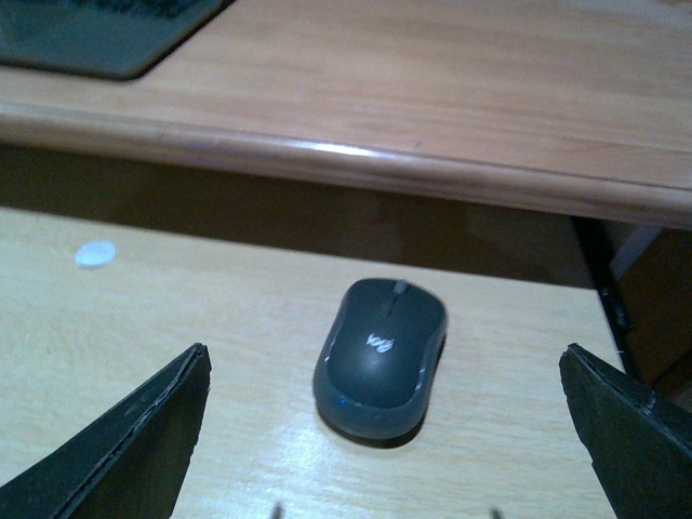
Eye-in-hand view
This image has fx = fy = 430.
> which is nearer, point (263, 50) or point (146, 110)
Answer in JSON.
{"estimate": "point (146, 110)"}
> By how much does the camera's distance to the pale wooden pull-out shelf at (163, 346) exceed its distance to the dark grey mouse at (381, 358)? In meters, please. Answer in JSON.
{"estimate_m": 0.03}
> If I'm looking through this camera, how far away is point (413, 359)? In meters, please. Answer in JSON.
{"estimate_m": 0.20}
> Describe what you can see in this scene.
A computer mouse rests on a pale wooden surface that sits below the edge of a browner wooden desktop. Part of a dark object is visible on the desktop at the top left, and there is a small whitish round spot on the pale surface. Two dark gripper fingers reach in from the lower left and lower right.
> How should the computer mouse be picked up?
Gently, by its two long sides.
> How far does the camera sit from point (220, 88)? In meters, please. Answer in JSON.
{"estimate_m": 0.28}
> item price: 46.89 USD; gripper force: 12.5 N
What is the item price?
The item price is 46.89 USD.
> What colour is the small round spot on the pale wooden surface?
The small round spot is whitish, with a slight blue tint.
